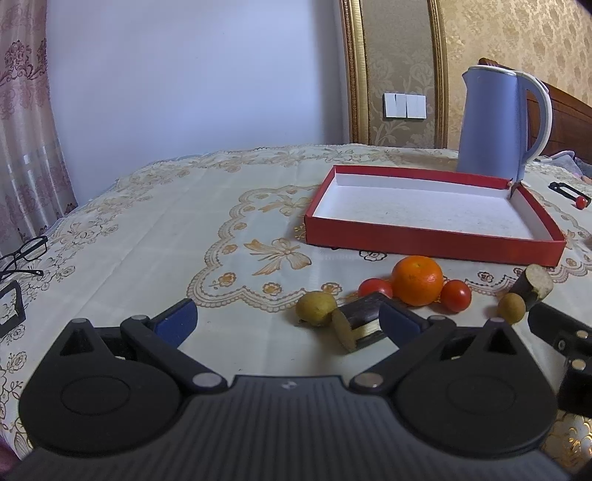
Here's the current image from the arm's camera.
### If the photo were rotated a quarter turn clockwise, would the red box at column 453, row 214 end up nearer the top or bottom?
a: bottom b: top
a

### If the arm reached for the image centre instead of the red box at column 453, row 214, which way would it be off from the red box at column 453, row 214, right or left?
a: right b: left
b

